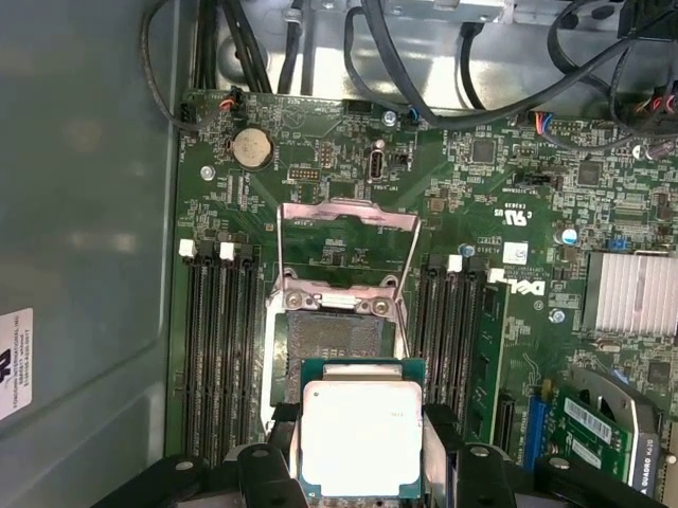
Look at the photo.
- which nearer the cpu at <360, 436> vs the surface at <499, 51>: the cpu at <360, 436>
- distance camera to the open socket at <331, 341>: 22.9 cm
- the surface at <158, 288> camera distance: 21.9 cm
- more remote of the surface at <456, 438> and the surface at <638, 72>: the surface at <638, 72>
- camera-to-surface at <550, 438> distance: 21.6 cm
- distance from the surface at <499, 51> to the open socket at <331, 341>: 18.9 cm
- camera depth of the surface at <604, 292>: 21.9 cm
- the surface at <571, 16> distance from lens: 23.4 cm
